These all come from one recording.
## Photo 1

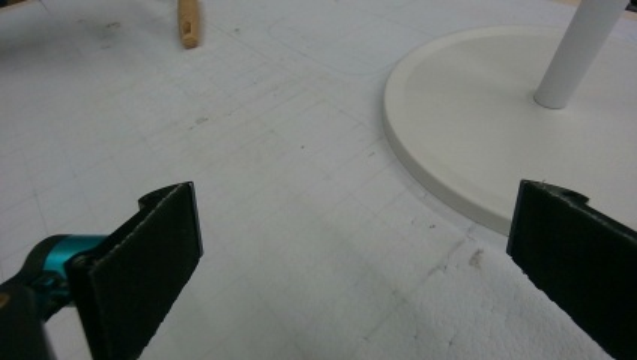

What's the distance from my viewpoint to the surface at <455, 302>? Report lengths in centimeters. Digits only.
14

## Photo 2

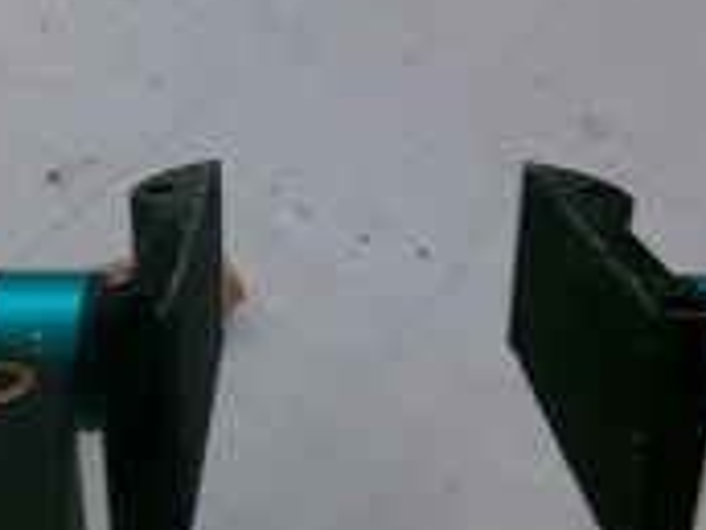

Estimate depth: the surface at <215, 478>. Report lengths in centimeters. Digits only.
17

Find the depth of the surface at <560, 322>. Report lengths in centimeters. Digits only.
10

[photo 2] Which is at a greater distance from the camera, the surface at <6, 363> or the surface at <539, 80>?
surface at <539, 80>

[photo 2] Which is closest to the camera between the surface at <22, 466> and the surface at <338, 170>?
surface at <22, 466>

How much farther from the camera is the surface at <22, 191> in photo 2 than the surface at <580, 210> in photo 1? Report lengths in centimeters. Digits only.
13

